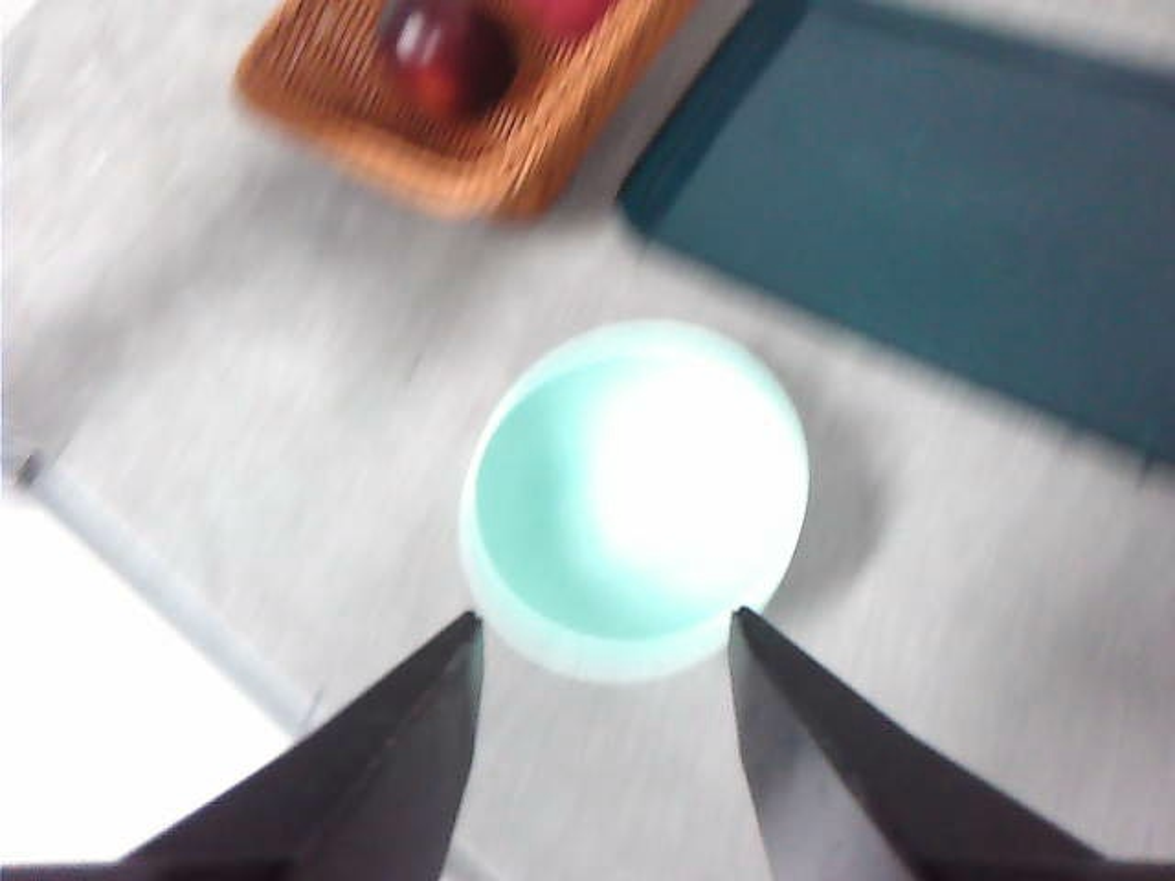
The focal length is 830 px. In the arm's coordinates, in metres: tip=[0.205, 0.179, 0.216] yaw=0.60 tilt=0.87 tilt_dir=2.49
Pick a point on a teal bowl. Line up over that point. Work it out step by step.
Teal bowl: pixel (634, 500)
Where the gripper would land: (792, 752)
Gap right in the picture: about -0.049 m
Gap up in the picture: about 0.091 m
Picture right, in the arm's axes = (cos(yaw), sin(yaw)) = (cos(0.60), sin(0.60)) = (0.825, 0.565)
Picture up, in the arm's axes = (-sin(yaw), cos(yaw)) = (-0.565, 0.825)
Move = gap right * picture right + gap up * picture up = -0.049 * (0.825, 0.565) + 0.091 * (-0.565, 0.825) = (-0.092, 0.047) m
Target = tip + move = (0.205, 0.179) + (-0.092, 0.047) = (0.113, 0.226) m
Length of the move = sqrt((-0.092)^2 + 0.047^2) = 0.103 m
Lined up to begin with (within 0.02 m)? 0.103 >= 0.02, so no
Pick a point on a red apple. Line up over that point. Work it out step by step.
Red apple: pixel (450, 55)
Where the gripper would land: (792, 752)
Gap right in the picture: about -0.123 m
Gap up in the picture: about 0.307 m
Picture right, in the arm's axes = (cos(yaw), sin(yaw)) = (cos(0.60), sin(0.60)) = (0.825, 0.565)
Picture up, in the arm's axes = (-sin(yaw), cos(yaw)) = (-0.565, 0.825)
Move = gap right * picture right + gap up * picture up = -0.123 * (0.825, 0.565) + 0.307 * (-0.565, 0.825) = (-0.275, 0.184) m
Target = tip + move = (0.205, 0.179) + (-0.275, 0.184) = (-0.070, 0.363) m
Length of the move = sqrt((-0.275)^2 + 0.184^2) = 0.331 m
Lined up to begin with (within 0.02 m)? 0.331 >= 0.02, so no
